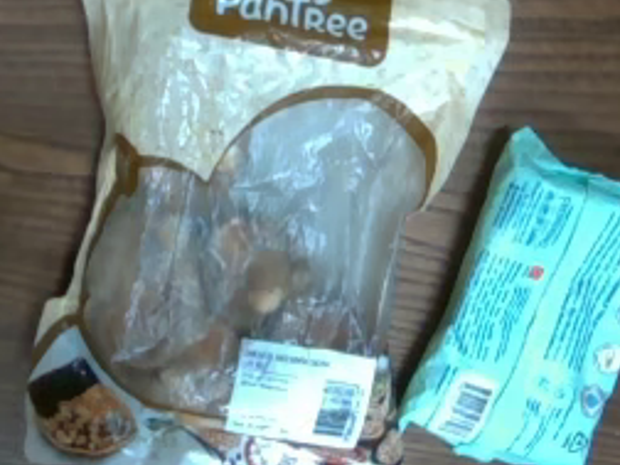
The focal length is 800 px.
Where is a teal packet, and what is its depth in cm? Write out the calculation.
Position in the image: (579, 234)
Edge pixels: (478, 459), (600, 177)
Size in the image = sqrt((600 - 478)**2 + (459 - 177)**2) = 307 px
True size ~ 11.7 cm
Distance from the camera = focal length * true size / size in the image = 800 * 11.7 / 307 = 30.5 cm
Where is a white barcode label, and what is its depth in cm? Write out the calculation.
Position in the image: (303, 385)
Edge pixels: (234, 384), (368, 405)
Size in the image = sqrt((368 - 234)**2 + (405 - 384)**2) = 136 px
True size ~ 4.9 cm
Distance from the camera = focal length * true size / size in the image = 800 * 4.9 / 136 = 28.8 cm
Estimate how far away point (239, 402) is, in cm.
29.0
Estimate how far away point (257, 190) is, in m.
0.283
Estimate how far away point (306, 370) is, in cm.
28.7
